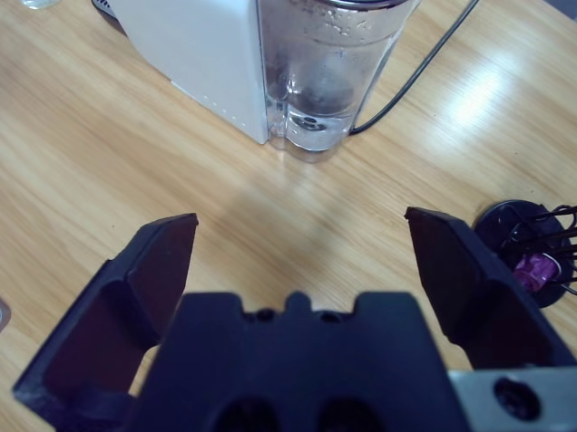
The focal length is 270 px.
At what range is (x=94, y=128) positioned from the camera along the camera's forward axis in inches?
11.41

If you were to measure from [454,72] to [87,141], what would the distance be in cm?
41.6

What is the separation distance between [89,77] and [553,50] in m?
0.570

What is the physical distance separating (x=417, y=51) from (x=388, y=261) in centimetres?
25.7

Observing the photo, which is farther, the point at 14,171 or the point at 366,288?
the point at 14,171

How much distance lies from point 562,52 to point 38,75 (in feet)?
2.105

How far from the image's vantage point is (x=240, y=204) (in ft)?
0.896

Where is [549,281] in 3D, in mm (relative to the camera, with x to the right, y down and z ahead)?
(240, 60, 233)

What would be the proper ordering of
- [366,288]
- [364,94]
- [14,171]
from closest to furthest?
[364,94]
[366,288]
[14,171]

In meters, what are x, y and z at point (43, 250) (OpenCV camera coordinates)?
(-0.232, 0.033, 0.256)

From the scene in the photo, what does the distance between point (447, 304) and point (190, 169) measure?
0.851 feet

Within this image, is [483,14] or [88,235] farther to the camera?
[483,14]

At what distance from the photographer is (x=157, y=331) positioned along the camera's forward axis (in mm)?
83

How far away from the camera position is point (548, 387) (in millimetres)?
42

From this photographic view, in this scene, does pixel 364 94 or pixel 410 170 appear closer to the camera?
pixel 364 94

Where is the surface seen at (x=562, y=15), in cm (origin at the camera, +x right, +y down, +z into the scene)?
(38.3, -28.3, 35.1)

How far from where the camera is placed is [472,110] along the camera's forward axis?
308 millimetres

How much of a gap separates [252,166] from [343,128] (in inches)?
3.89

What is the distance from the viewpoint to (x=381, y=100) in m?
0.307

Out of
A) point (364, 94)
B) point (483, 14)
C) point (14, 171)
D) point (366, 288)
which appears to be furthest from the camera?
point (483, 14)

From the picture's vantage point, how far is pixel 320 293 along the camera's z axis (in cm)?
25.2

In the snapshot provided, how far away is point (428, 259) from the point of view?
0.099 m

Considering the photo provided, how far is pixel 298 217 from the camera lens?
0.271m
